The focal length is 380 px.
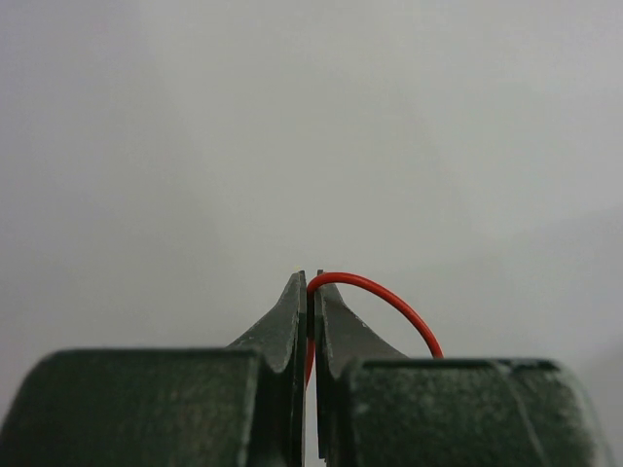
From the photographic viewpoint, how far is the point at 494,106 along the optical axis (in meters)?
0.348

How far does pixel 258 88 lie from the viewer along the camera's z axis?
11.66 inches

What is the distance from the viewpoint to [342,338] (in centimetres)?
8.5

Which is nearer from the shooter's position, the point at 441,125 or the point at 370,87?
the point at 370,87

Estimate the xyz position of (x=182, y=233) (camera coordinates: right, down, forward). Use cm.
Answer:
(-11.2, -0.2, 31.6)

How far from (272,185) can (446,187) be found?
0.540ft

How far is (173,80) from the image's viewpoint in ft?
0.921

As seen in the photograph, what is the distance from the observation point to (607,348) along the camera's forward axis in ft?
1.564

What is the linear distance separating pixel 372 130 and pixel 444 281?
173 millimetres

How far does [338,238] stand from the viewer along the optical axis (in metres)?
0.350

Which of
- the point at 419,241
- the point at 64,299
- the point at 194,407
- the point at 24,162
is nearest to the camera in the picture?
the point at 194,407

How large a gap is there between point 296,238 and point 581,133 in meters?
0.307

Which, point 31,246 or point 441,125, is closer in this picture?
point 31,246

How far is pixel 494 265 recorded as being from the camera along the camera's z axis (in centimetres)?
39.9

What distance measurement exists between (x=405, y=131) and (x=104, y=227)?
0.861 ft

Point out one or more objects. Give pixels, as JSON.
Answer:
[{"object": "red cable", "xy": [389, 297]}]

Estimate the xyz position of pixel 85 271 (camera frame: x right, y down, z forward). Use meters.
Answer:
(-0.188, 0.030, 0.307)

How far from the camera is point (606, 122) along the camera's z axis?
383mm
